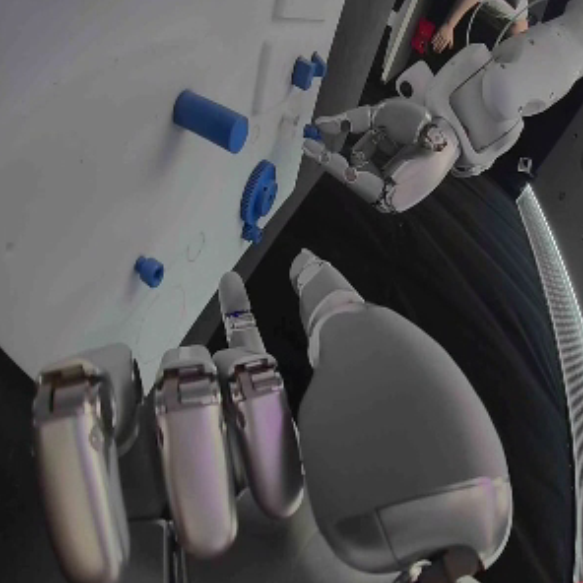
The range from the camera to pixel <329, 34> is 27 cm.
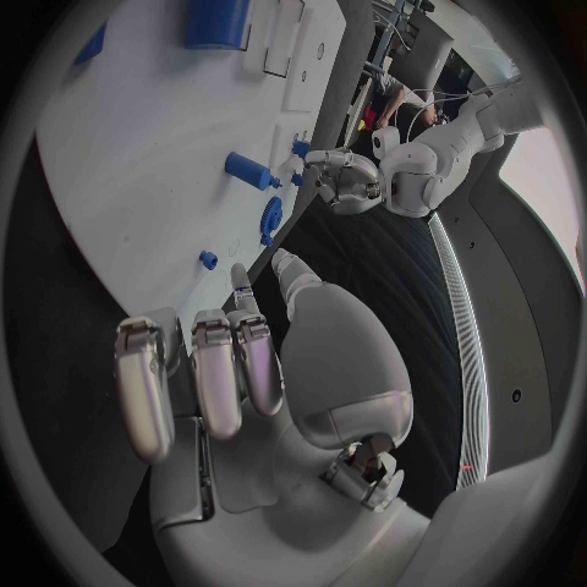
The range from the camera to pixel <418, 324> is 94 cm.
